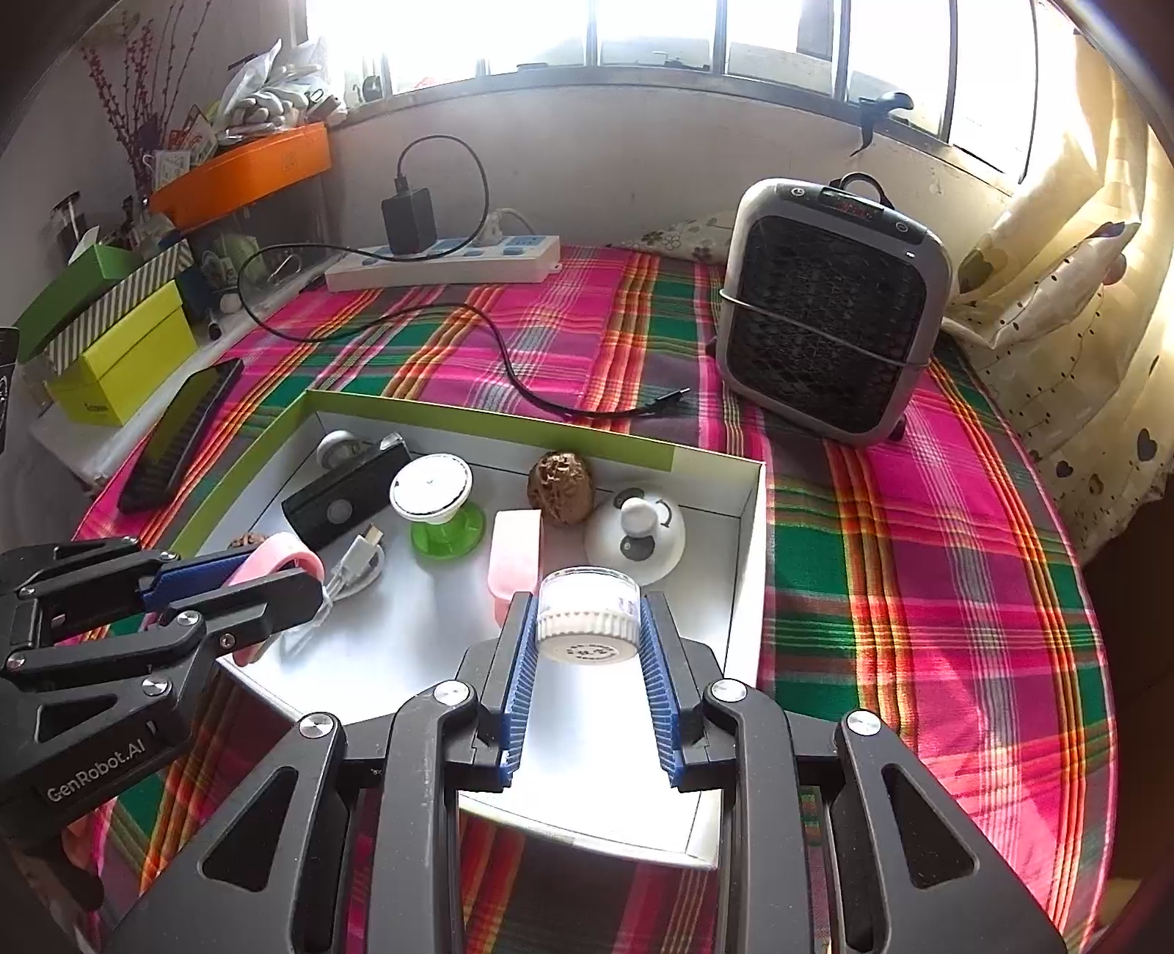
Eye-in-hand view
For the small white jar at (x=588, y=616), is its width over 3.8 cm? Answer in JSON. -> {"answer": false}
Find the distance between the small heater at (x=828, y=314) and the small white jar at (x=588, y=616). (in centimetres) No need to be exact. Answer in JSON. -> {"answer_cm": 18}
